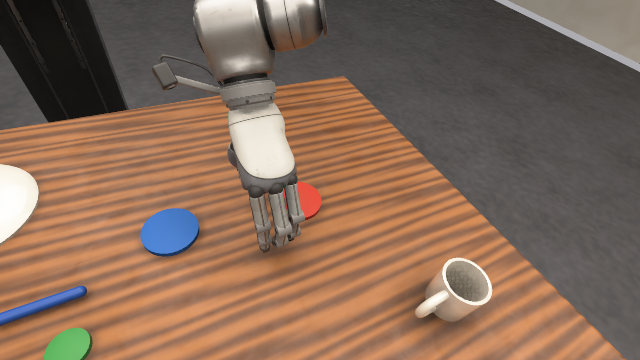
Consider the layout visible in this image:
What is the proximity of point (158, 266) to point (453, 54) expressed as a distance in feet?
10.488

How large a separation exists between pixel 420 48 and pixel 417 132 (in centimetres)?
131.8

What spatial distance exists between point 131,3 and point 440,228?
3313 millimetres

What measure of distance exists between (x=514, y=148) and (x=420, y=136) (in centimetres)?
63.8

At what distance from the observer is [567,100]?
2.632 metres

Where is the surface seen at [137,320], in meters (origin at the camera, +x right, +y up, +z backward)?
(-0.209, -0.161, -0.361)

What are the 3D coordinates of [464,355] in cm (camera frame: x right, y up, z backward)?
(17.6, -21.4, -38.4)

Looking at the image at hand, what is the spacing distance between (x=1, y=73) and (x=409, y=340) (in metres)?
2.624

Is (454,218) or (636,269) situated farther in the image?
(636,269)

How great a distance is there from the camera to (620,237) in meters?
1.658

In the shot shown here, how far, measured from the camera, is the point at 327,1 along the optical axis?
344.2 centimetres

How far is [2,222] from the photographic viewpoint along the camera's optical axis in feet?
1.333

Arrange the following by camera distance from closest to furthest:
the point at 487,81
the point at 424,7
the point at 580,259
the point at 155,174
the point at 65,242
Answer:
the point at 65,242 < the point at 155,174 < the point at 580,259 < the point at 487,81 < the point at 424,7

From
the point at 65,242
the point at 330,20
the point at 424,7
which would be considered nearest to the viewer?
the point at 65,242

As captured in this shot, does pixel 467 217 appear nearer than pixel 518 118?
Yes

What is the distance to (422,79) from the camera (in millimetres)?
2535

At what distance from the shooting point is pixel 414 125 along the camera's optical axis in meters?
2.089

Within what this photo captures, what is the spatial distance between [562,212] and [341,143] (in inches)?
67.36

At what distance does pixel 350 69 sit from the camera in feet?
8.150

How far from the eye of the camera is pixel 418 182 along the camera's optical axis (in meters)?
0.576

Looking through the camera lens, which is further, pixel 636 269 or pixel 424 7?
pixel 424 7

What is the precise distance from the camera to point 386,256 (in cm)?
46.3

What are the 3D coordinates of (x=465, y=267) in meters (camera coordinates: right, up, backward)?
(0.187, -0.112, -0.405)
